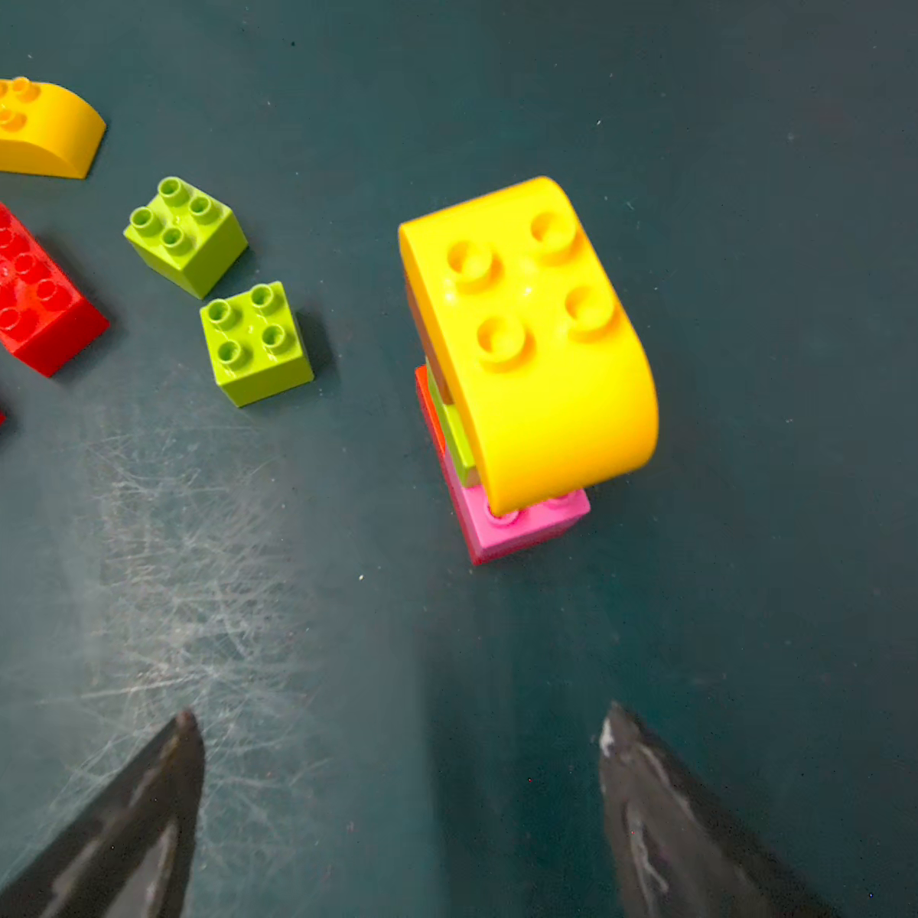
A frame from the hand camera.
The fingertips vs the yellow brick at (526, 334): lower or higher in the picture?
lower
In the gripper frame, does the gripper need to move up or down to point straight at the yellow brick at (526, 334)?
up
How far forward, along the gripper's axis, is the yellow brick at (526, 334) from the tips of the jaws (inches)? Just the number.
1.3
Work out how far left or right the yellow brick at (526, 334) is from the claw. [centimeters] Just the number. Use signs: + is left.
-2.5
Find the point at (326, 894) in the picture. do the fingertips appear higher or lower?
higher
